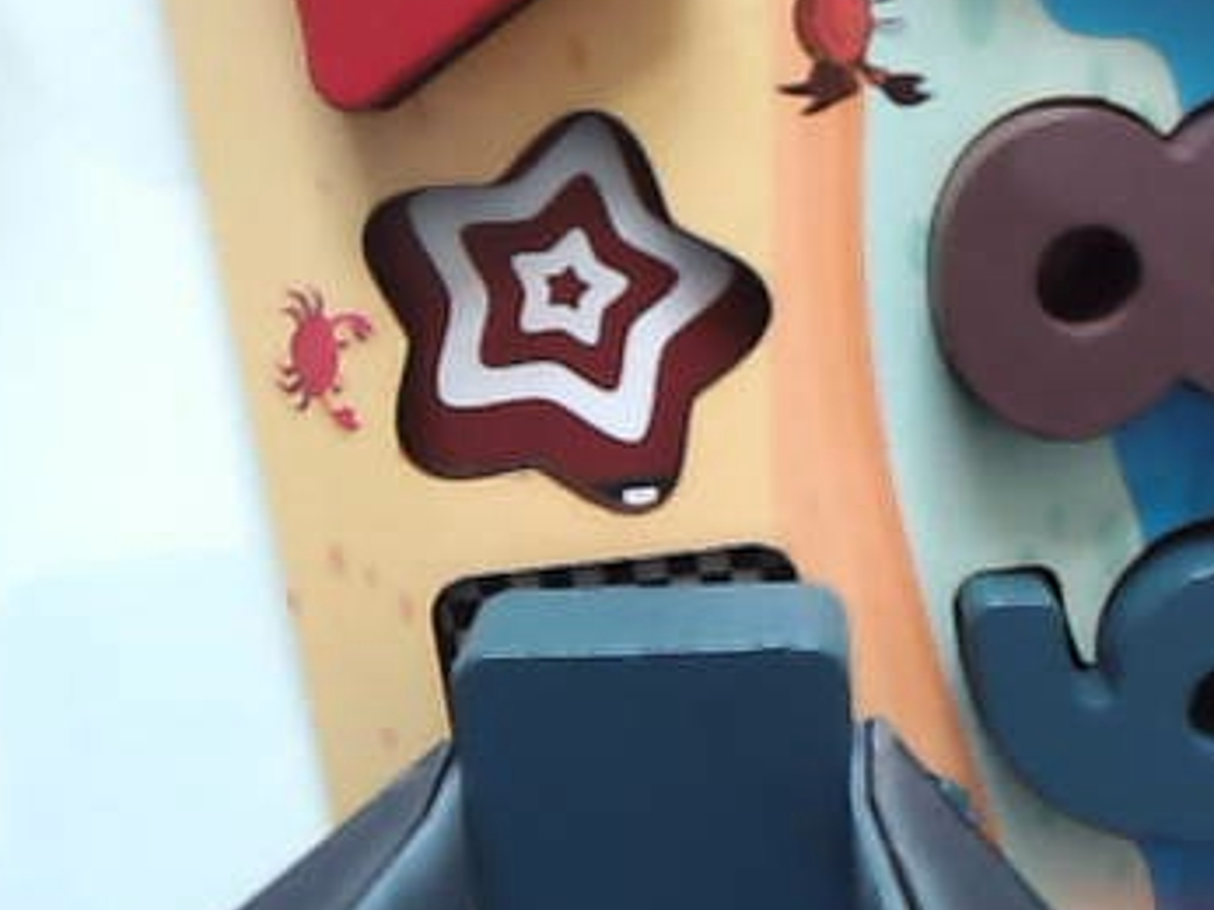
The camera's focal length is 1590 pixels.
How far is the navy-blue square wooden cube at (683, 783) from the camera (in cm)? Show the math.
Real size ≈ 2.7 cm
Edges: (462, 790), (843, 779)
Apparent size = sqrt((843 - 462)^2 + (790 - 779)^2) = 381 px
Distance from the camera = focal length * real size / apparent size = 1590 * 2.7 / 381 = 11.3 cm
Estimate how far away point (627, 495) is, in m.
0.147
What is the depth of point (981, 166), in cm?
13.0
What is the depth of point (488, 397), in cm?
14.6
